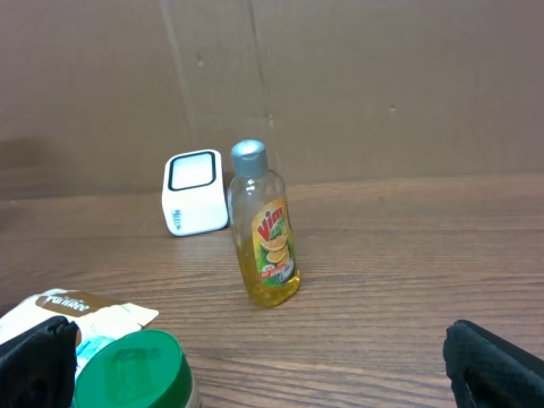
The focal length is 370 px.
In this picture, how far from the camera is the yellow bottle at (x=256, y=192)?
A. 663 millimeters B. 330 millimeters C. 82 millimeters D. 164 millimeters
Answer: B
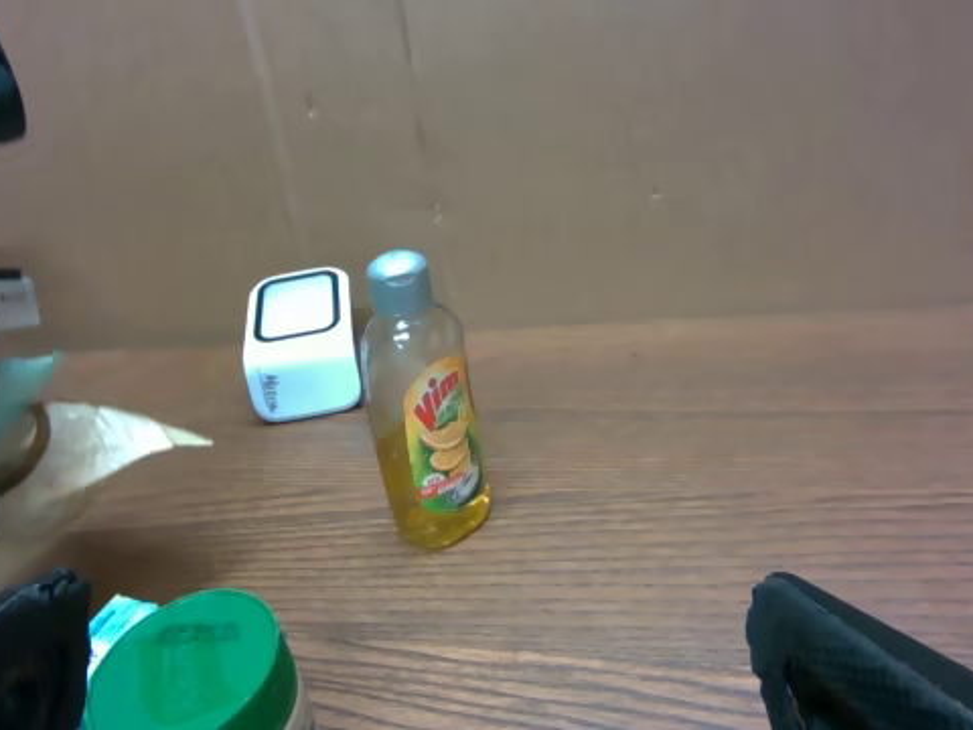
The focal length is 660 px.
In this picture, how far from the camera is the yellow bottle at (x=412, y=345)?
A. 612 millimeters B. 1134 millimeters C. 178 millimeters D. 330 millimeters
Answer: D
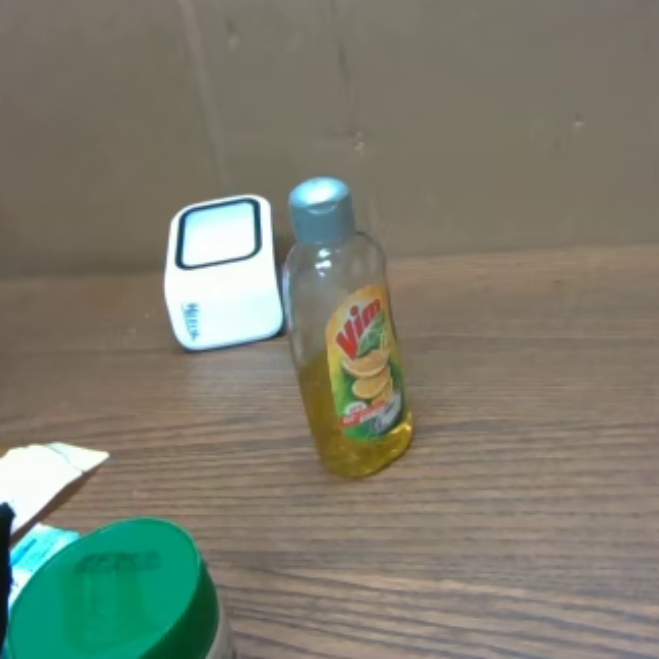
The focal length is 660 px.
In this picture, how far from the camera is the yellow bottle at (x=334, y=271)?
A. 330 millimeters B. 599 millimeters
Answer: A
